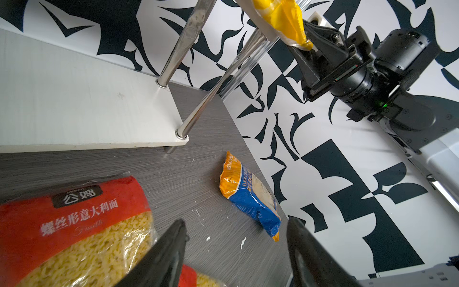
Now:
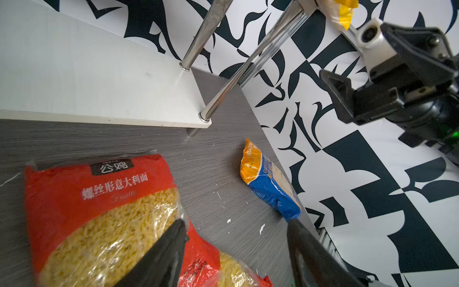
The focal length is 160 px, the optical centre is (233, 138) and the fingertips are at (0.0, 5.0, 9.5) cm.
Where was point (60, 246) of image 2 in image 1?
out of view
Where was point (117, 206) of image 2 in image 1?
[82, 238]
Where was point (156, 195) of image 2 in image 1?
[127, 221]
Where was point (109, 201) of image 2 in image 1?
[72, 234]
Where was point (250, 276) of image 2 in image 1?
out of view
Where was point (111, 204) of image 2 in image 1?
[74, 237]
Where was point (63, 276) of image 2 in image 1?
out of view
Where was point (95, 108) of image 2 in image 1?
[59, 135]
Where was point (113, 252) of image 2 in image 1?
out of view
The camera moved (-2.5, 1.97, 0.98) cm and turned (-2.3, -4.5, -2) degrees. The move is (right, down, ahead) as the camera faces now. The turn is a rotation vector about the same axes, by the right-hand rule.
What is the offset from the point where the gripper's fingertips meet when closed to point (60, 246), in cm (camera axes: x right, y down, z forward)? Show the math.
In image 1: out of view, so can't triangulate
Depth ≈ 16.4 cm
Right of the camera ≈ -17.7 cm
Down from the camera ≈ 10.4 cm
Offset = (right, down, depth) - fingertips = (-17.7, 10.4, 16.4) - (0.0, 5.0, 9.5) = (-17.7, 5.4, 6.9) cm
Would the fingertips close on that exact spot? no
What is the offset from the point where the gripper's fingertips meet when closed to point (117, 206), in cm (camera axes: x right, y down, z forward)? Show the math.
In image 1: (82, 238)
Lens distortion: small
Corrected for the turn = (82, 238) rotated by (2.3, 4.5, 2) degrees = (104, 218)
Disparity in x = 104 - 117 = -13 px
Pixels from centre = 104 - 233 = -129 px
Depth = (focal length × move right - pixels from centre × move ahead) / disparity = (160 × (-2.5) - (-129) × 0.98) / (-13) = (-400 - (-126.42)) / (-13) = -273.58 / (-13) = 21.0 cm
Right of the camera ≈ -15.2 cm
Down from the camera ≈ 8.4 cm
Offset = (right, down, depth) - fingertips = (-15.2, 8.4, 21.0) - (0.0, 5.0, 9.5) = (-15.2, 3.4, 11.5) cm
Would the fingertips close on that exact spot? no
